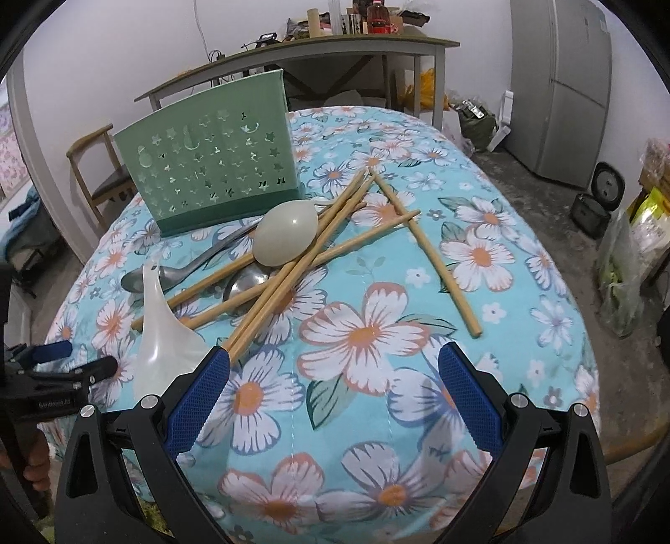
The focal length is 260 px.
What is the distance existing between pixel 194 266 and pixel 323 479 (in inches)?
7.79

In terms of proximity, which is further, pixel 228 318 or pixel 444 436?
pixel 228 318

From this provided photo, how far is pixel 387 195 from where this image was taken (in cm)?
25.2

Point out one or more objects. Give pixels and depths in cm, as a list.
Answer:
- green perforated utensil holder [214,168]: 21.6 cm
- turquoise floral cloth [369,335]: 15.1 cm
- pale egg-shaped spoon bowl [287,239]: 18.1 cm
- translucent white rice paddle [163,335]: 15.2 cm

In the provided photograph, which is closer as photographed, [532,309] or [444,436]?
[444,436]

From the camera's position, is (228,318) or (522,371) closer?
(522,371)

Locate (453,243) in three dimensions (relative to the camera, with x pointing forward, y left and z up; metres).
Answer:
(0.195, -0.100, 0.027)

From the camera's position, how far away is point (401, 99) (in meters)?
1.38

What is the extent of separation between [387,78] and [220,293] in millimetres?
1815

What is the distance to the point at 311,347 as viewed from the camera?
15.0 cm

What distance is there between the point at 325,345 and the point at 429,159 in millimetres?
282

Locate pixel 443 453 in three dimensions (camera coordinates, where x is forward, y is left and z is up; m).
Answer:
(0.100, -0.058, -0.091)

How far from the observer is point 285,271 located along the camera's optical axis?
0.18 metres

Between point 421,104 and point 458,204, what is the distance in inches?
59.71

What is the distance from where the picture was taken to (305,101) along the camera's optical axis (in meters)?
1.19

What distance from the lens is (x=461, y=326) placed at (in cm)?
14.6

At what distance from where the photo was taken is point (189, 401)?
0.232 ft

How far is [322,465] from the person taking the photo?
102mm
